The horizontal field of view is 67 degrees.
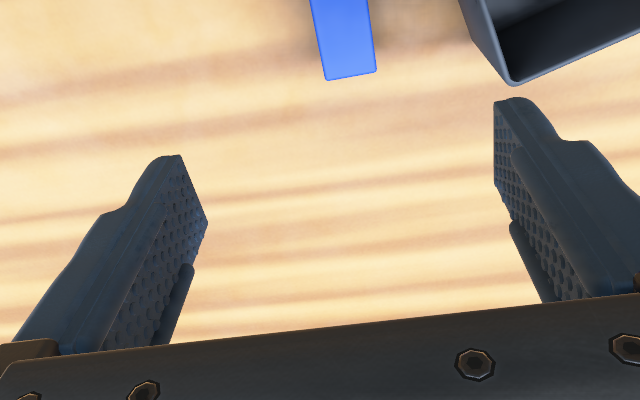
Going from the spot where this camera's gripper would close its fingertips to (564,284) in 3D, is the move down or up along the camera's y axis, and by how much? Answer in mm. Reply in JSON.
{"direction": "down", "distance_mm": 27}

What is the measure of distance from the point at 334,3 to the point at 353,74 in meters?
0.040

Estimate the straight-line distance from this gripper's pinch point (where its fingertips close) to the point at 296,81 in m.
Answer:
0.180

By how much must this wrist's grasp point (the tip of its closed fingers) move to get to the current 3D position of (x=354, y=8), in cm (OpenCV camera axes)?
(1.2, -9.0, 10.1)

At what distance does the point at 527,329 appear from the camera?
61 millimetres

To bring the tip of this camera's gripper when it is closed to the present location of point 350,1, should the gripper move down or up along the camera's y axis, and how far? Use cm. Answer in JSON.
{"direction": "up", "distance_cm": 9.3}

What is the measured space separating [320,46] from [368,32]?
27mm

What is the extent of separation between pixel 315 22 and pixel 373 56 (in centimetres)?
3.7

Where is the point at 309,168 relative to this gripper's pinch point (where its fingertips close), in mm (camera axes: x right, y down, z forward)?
(-13, -13, 203)

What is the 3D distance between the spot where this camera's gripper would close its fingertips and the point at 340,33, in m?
0.134

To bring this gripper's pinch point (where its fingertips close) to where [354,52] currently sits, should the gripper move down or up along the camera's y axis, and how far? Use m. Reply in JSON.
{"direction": "up", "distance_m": 0.071}

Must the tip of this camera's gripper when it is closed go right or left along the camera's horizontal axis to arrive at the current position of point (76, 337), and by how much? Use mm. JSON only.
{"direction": "left", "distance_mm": 52}

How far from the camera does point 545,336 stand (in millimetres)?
60

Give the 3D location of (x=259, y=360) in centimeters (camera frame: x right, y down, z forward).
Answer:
(-0.8, 2.2, 6.6)

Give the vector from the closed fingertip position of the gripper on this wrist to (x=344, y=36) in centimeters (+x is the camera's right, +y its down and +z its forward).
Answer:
(0.8, -7.8, 10.9)

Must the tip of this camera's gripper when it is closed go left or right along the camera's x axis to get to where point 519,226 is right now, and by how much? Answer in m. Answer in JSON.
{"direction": "right", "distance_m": 0.046}

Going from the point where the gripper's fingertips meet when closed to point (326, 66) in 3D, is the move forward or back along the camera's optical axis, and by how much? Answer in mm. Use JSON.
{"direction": "forward", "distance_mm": 118}

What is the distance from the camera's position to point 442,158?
348 millimetres

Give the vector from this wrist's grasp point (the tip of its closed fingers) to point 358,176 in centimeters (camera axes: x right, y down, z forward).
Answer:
(2.3, -0.7, 20.5)

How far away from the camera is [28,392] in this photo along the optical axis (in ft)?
0.227
